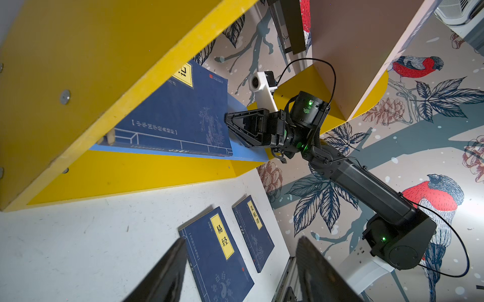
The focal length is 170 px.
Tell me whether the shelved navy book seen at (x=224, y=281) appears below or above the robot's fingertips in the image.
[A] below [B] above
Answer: A
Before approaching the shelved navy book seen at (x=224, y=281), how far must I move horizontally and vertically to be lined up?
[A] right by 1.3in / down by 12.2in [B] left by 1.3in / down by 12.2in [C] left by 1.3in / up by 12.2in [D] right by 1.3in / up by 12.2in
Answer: B
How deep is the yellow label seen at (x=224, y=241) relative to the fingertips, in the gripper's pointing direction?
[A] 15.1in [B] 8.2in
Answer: B
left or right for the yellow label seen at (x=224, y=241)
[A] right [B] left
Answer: B
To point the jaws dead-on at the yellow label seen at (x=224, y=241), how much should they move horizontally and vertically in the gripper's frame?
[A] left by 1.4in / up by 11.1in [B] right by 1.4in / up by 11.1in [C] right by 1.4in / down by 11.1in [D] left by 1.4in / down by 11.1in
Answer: D
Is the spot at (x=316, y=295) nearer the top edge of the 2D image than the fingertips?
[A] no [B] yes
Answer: A
